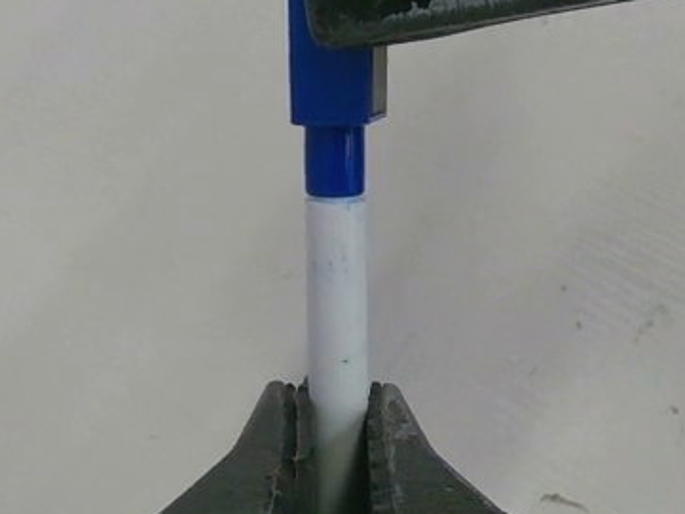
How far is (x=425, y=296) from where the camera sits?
32.8 centimetres

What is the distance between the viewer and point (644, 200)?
1.145ft

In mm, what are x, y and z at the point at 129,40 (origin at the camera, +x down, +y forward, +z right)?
(-100, 391, -99)

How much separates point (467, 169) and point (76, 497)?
8.02 inches

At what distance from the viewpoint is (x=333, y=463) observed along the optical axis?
103 mm

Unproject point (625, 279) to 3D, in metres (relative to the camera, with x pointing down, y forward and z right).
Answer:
(0.009, 0.331, 0.114)

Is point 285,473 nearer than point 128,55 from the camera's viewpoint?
Yes

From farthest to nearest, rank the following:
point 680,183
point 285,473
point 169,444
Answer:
point 680,183 > point 169,444 > point 285,473

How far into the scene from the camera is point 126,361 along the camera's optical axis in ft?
1.035

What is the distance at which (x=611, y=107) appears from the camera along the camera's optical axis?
0.373 meters

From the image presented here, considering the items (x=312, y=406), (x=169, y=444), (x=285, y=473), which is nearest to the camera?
(x=285, y=473)

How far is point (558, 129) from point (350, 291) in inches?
10.42

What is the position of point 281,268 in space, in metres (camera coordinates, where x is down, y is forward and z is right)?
(0.005, 0.334, -0.024)

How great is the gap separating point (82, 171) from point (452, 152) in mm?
159

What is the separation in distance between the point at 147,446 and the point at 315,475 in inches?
8.53

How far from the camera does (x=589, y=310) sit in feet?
1.066

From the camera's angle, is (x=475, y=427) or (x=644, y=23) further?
(x=644, y=23)

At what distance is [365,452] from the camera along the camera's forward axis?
114mm

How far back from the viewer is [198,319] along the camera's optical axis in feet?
1.062

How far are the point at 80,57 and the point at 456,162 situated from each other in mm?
179

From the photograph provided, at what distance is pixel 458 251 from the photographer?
0.338 metres

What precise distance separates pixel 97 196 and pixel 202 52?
8.7 cm

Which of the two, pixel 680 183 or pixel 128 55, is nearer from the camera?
pixel 680 183
